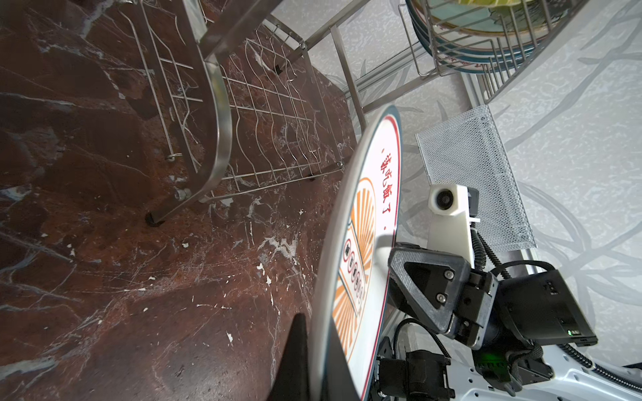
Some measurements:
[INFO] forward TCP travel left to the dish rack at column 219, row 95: 9.8 cm
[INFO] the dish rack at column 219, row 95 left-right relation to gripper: left
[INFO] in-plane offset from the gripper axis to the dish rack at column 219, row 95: left by 6.3 cm and up by 7.9 cm
